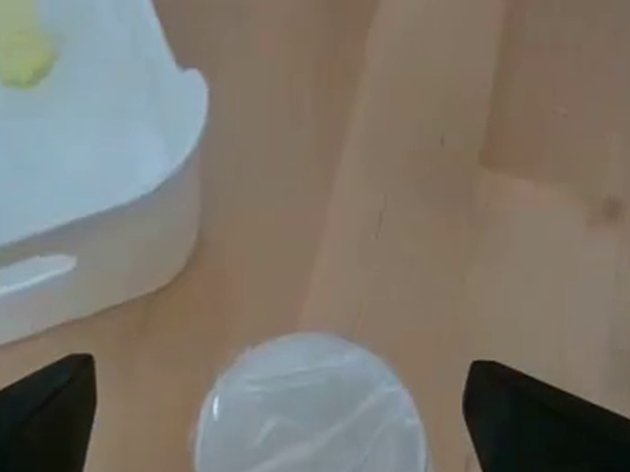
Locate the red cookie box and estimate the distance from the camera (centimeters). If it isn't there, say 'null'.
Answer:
null
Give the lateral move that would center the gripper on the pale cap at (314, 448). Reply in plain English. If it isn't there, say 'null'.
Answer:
0.7cm right, roughly.
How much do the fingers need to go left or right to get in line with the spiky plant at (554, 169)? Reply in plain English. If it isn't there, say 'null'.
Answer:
null
